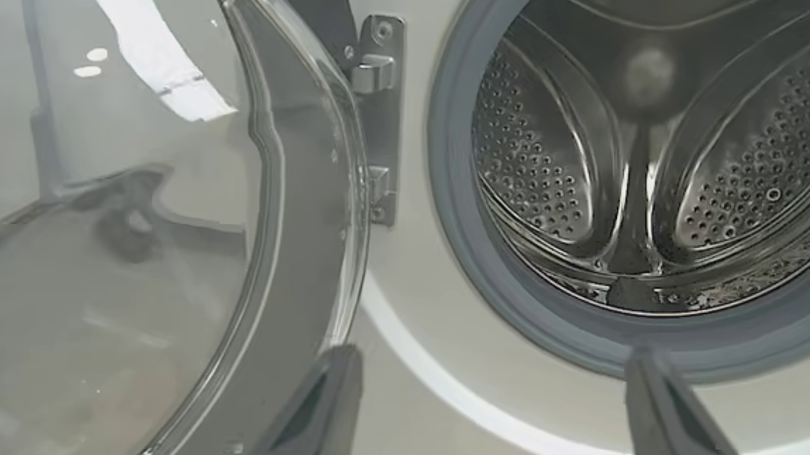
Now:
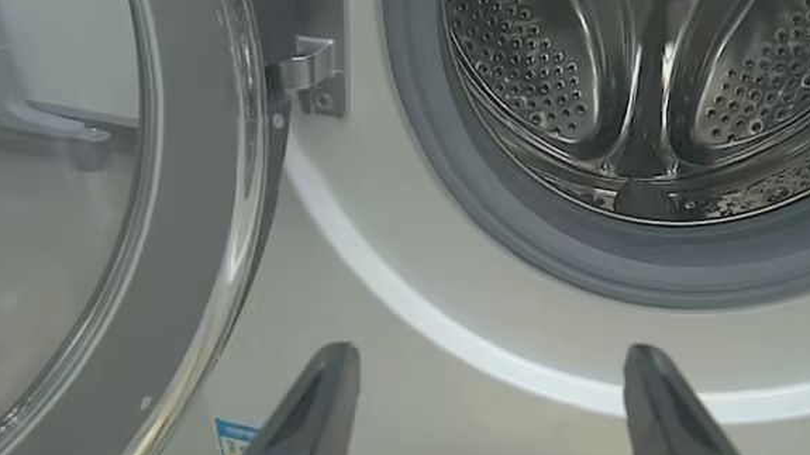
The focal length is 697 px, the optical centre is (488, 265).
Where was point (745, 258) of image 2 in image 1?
[715, 343]
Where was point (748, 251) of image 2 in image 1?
[717, 337]
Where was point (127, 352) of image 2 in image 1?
[244, 404]
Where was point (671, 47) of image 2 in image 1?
[654, 165]
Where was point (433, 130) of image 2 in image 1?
[464, 237]
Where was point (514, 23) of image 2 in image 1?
[520, 142]
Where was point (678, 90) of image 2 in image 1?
[661, 200]
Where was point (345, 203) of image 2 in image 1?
[389, 293]
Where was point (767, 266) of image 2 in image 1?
[732, 350]
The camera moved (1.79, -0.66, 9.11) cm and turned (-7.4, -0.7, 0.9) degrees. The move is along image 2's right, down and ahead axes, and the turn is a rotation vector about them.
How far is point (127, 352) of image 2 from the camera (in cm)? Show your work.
Same point in image 1: (244, 404)
Lens distortion: small
With the camera's turn undone = (244, 404) rotated by (7.4, 0.7, -0.9) degrees = (259, 316)
Parallax in x = 259 − 127 = 132 px
Pixels from centre = 259 − 488 = -229 px
Depth = (focal length × move right − pixels from centre × move ahead) / parallax = (697 × 1.79 − (-229) × 9.11) / 132 = (1247.63 − (-2086.19)) / 132 = 3333.82 / 132 = 25.3 cm
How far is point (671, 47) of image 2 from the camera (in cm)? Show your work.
Same point in image 1: (654, 165)
Lens distortion: small
With the camera's turn undone = (654, 165) rotated by (7.4, 0.7, -0.9) degrees = (665, 68)
Parallax in y = 68 − 47 = 21 px
Pixels from centre = 68 − 265 = -197 px
Depth = (focal length × move down − pixels from centre × move ahead) / parallax = (697 × (-0.66) − (-197) × 9.11) / 21 = (-460.02 − (-1794.67)) / 21 = 1334.65 / 21 = 63.6 cm
